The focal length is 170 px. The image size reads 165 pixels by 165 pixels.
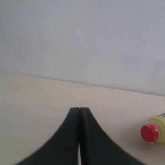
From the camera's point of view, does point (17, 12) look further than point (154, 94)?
No

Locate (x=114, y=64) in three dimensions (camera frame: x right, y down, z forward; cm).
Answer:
(12.6, -7.2, 66.4)

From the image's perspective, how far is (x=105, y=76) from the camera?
27.23 inches

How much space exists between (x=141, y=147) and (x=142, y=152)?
16 millimetres

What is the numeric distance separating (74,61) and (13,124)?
13.04 inches

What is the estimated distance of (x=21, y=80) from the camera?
65.4 centimetres

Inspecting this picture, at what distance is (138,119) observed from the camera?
0.544 metres

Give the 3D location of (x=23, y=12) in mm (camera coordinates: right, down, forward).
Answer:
(-207, -243, 582)

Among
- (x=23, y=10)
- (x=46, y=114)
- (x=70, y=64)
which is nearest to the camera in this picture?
(x=46, y=114)

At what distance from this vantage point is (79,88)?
0.671 metres

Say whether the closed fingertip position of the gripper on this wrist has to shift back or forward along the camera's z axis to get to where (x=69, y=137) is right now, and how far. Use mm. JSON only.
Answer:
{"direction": "back", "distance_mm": 41}

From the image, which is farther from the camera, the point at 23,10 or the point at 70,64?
the point at 70,64

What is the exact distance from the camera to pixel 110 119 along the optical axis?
0.520 metres

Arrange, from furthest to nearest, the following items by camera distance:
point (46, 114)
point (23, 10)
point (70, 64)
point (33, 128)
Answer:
point (70, 64) → point (23, 10) → point (46, 114) → point (33, 128)

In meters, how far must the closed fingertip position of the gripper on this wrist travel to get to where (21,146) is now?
0.311

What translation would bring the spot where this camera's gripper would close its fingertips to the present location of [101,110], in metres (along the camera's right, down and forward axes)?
(0.062, 0.063, 0.436)

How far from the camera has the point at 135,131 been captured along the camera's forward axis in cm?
48.9

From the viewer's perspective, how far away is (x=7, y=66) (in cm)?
68.2

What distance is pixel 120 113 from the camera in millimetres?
556

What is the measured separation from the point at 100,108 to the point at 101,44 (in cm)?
23.6

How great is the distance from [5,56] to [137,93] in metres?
0.553

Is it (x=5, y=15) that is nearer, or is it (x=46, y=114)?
(x=46, y=114)

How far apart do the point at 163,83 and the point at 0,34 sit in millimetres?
662

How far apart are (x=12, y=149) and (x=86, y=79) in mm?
403

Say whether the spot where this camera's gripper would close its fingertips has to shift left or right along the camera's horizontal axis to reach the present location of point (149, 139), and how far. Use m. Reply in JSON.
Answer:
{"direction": "right", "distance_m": 0.167}

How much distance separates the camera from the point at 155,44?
2.041 feet

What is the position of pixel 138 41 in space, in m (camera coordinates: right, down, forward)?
(0.206, -0.150, 0.618)
